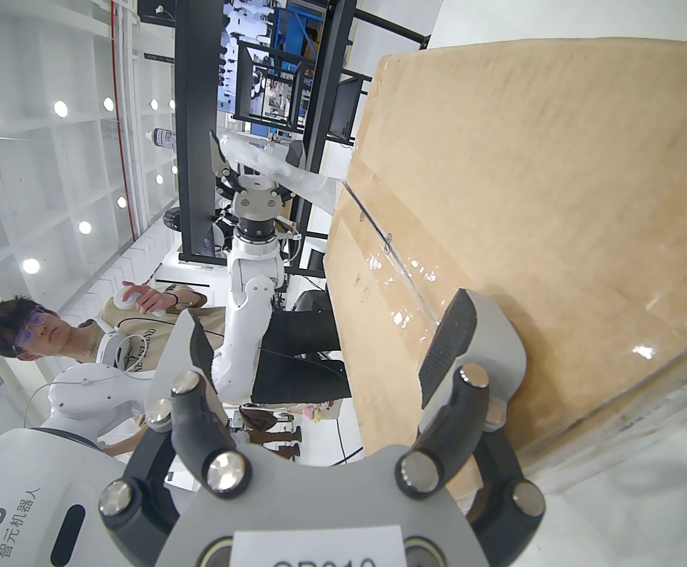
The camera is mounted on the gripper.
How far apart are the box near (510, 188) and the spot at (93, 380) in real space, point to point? The distance is about 64.3 cm.
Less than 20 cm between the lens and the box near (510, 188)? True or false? true
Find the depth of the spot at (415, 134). That's 16.5 cm.
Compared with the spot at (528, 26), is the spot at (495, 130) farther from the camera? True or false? false
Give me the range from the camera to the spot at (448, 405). 7.0 cm from the camera.
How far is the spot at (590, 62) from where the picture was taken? Its depth is about 6.9 cm.
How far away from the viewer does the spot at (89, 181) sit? It's roughly 396.0 cm from the lens.
